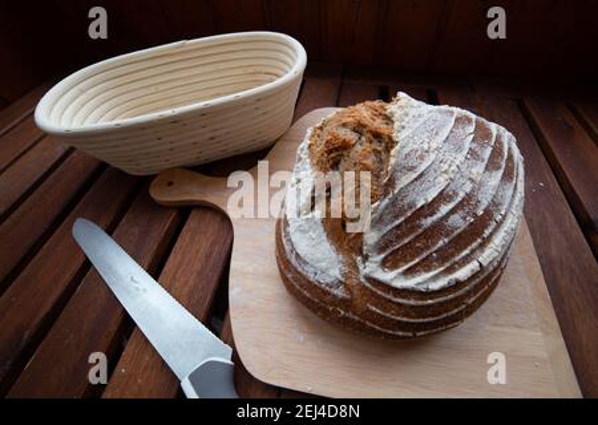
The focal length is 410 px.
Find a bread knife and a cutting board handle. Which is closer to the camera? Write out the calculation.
Bread knife: at (161, 318), depth ≈ 32.5 cm
Cutting board handle: at (189, 189), depth ≈ 42.2 cm
Compare the depths: 32.5 < 42.2
Closer: bread knife
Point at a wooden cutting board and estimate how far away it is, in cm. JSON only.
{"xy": [370, 359], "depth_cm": 30.7}
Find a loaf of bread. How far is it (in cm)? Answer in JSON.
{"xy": [407, 221], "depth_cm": 29.1}
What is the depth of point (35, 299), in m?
0.35
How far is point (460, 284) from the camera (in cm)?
28.5
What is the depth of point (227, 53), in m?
0.47
